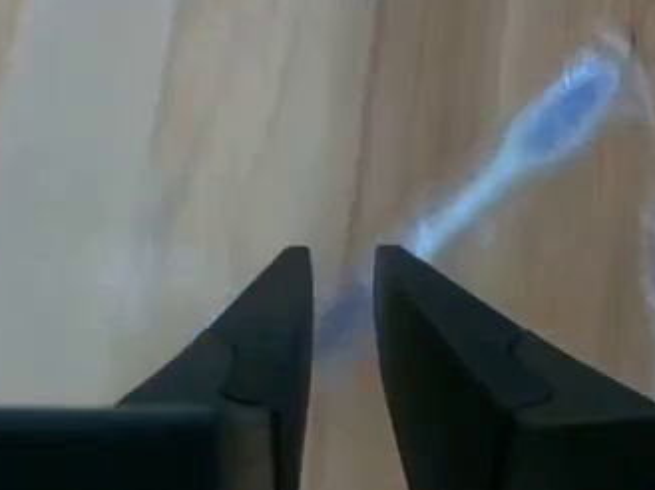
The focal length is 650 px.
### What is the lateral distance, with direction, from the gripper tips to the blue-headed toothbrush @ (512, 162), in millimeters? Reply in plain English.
Estimate: 45mm right.

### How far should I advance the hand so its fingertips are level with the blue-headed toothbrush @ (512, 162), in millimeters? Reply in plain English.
I'd say 55mm.

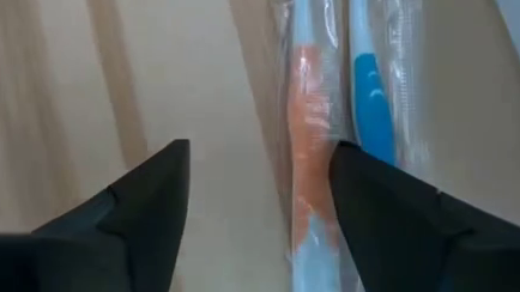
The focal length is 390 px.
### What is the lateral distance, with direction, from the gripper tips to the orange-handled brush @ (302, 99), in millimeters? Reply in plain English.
Estimate: 14mm right.

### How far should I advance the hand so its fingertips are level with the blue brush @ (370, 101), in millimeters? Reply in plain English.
I'd say 14mm.

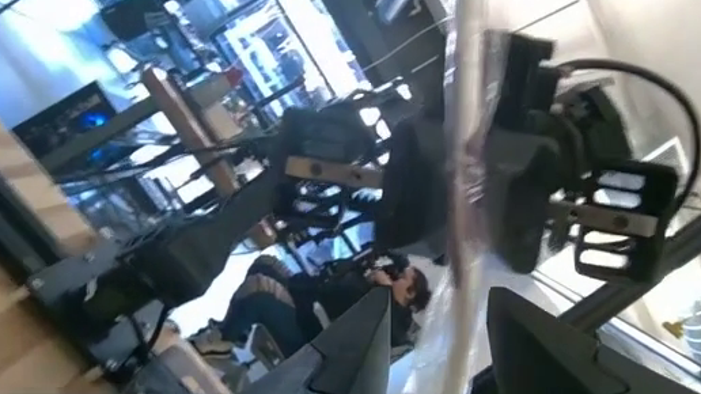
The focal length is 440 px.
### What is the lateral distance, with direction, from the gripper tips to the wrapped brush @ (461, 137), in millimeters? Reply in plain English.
Estimate: 4mm right.

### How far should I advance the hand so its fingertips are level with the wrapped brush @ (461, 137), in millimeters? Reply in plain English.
I'd say 16mm.

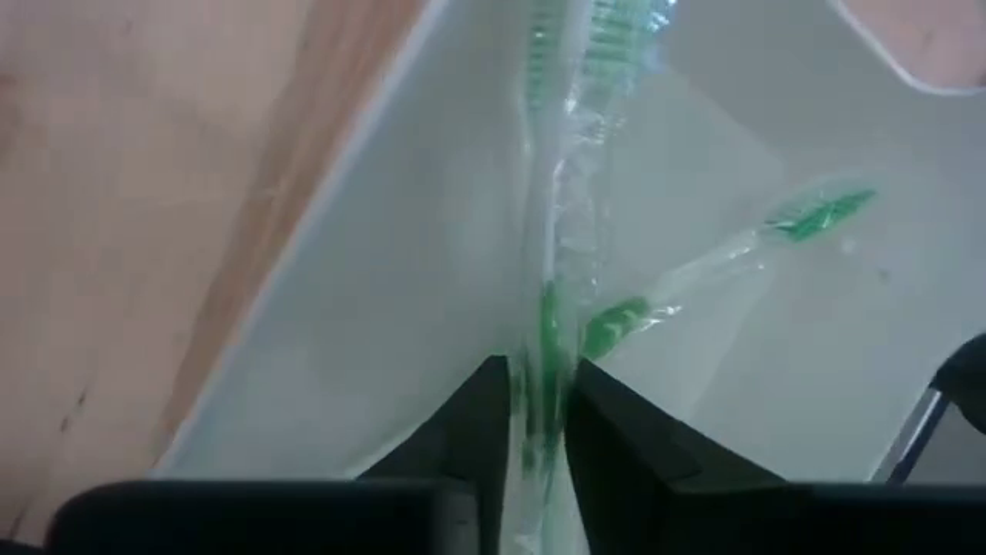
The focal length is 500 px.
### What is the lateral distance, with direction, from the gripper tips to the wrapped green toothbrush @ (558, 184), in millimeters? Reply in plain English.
Estimate: 8mm right.

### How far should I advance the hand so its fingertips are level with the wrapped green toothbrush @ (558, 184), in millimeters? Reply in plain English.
I'd say 49mm.

